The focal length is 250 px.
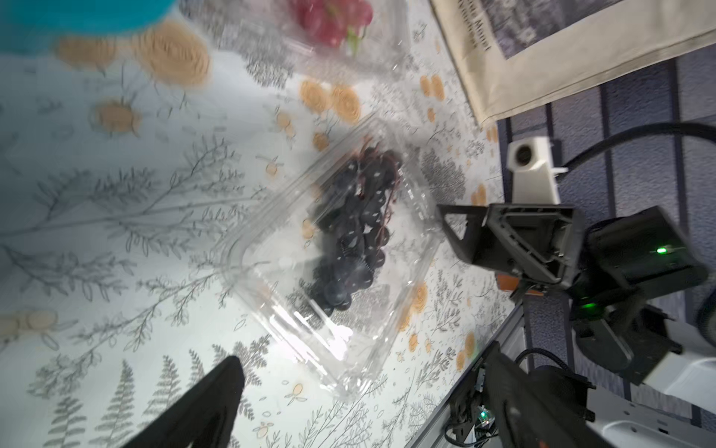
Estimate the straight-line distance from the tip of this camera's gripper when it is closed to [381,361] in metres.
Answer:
0.207

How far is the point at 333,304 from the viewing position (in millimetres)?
218

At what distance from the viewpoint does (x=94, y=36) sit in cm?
13.6

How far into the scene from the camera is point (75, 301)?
0.126 metres

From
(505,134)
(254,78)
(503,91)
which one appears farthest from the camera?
(505,134)

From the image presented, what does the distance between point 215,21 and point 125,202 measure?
13.2cm

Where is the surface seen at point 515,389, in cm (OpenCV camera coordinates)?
(4.5, 4.6, 7.4)

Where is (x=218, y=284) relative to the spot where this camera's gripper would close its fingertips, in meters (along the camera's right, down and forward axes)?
(-0.098, -0.011, 0.076)

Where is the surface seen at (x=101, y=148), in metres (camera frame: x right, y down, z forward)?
(-0.141, -0.037, 0.136)

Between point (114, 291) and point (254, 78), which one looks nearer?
point (114, 291)

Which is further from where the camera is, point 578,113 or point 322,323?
point 578,113

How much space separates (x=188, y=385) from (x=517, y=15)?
21.57 inches

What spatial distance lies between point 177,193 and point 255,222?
2.02 inches

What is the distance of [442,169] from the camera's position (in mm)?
400

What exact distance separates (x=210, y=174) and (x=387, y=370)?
10.08 inches

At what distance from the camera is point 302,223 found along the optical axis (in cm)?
21.9

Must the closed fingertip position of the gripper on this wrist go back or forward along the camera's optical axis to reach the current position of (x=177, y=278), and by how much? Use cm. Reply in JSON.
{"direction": "forward", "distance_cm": 6.0}

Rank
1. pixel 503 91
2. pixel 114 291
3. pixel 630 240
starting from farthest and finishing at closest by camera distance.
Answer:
pixel 503 91 > pixel 630 240 > pixel 114 291

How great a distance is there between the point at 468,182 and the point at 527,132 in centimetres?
28.9

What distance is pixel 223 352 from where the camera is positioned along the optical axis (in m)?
0.171

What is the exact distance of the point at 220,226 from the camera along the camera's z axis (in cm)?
17.4

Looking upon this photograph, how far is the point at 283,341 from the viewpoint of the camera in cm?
20.1

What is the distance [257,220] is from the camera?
0.192 meters

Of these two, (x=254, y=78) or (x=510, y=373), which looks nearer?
(x=510, y=373)

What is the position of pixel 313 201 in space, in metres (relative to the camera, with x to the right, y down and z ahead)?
(-0.044, -0.018, 0.228)

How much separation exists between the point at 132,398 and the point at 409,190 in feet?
0.992

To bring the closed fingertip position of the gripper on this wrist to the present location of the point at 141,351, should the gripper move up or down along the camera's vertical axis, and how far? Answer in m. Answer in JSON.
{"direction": "down", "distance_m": 0.018}
